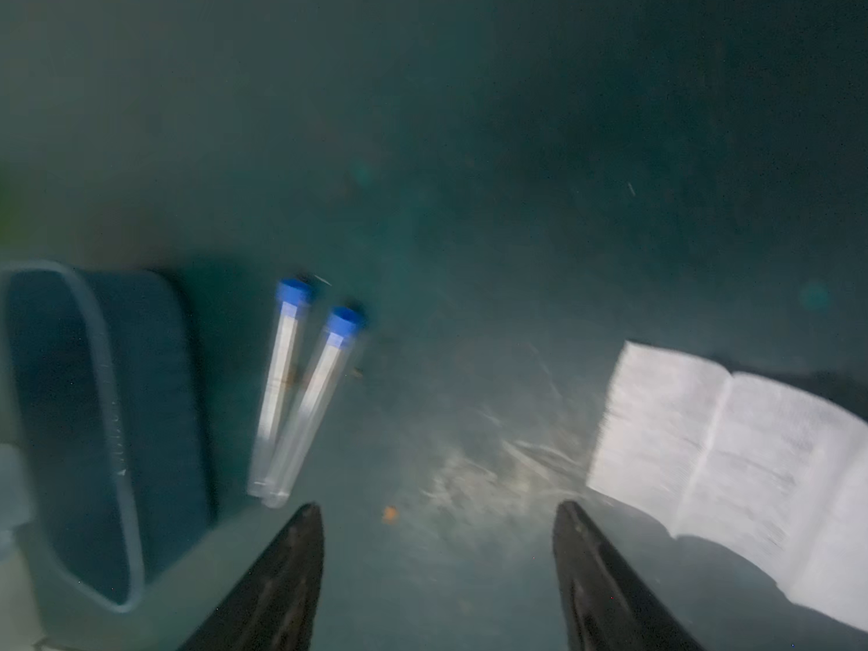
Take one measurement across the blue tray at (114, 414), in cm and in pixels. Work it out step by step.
Actual size ≈ 21.1 cm
Opposite edges: (85, 271), (140, 597)
Apparent size = sqrt((140 - 85)^2 + (597 - 271)^2) = 331 px
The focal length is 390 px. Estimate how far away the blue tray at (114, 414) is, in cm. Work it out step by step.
Depth = focal length * actual size / apparent size = 390 * 21.1 / 331 = 24.9 cm
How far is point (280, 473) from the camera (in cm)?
28.9
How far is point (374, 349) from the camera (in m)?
0.237
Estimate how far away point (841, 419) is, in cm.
14.5
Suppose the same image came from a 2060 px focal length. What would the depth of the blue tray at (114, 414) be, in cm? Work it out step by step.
Depth = focal length * actual size / apparent size = 2060 * 21.1 / 331 = 131.3 cm
